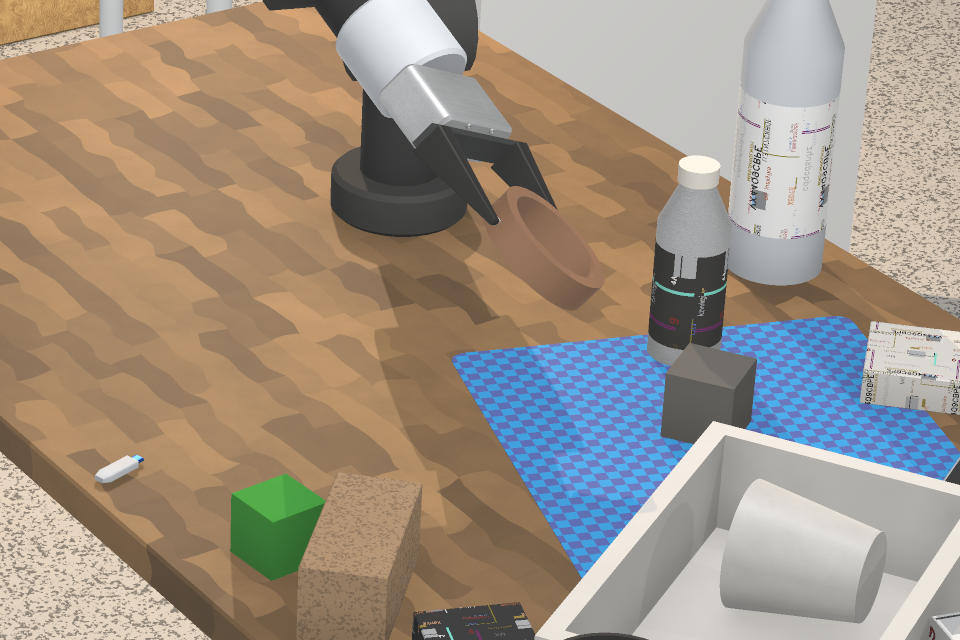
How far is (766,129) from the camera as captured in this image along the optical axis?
2689 mm

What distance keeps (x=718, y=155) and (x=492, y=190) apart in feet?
3.284

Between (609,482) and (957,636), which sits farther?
(609,482)

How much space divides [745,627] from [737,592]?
0.033 metres

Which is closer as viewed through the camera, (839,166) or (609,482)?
(609,482)

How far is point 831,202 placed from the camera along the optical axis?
397.4 centimetres

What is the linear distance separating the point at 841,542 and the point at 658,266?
39.0 cm

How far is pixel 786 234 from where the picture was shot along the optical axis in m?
2.725

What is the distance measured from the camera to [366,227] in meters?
2.785

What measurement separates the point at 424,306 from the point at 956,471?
17.26 inches

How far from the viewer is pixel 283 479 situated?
2361 millimetres

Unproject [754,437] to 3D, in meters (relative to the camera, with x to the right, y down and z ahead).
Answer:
(0.183, 0.078, 2.380)

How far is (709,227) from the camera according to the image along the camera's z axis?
2.571m

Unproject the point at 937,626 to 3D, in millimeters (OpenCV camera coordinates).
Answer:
(283, 190, 2211)

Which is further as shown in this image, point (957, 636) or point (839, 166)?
point (839, 166)

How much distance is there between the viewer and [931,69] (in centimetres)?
473.4

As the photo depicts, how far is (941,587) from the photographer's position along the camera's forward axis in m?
2.231
